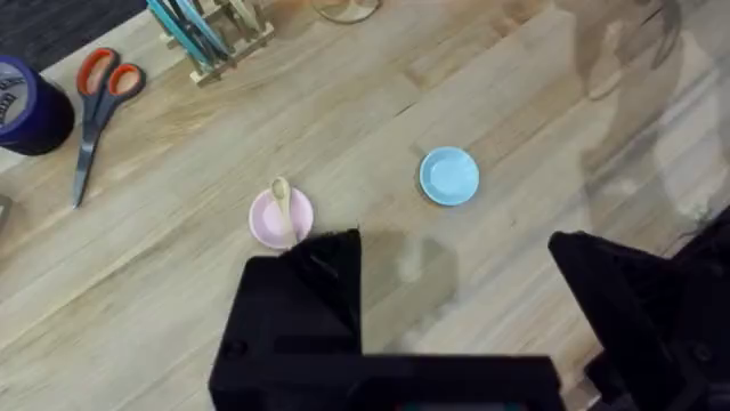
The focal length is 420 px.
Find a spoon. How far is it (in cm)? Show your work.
Location: (280, 186)
Endpoints: (279, 177), (288, 241)
Size in pixels = √((288 − 279)² + (241 − 177)²) = 65 px
Real size ≈ 8.3 cm
Distance from the camera = focal length × real size / size in pixels = 420 × 8.3 / 65 = 53.6 cm
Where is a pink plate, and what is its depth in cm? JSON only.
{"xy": [265, 215], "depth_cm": 52.6}
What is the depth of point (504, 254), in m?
0.547
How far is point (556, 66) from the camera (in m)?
0.594
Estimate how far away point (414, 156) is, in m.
0.558
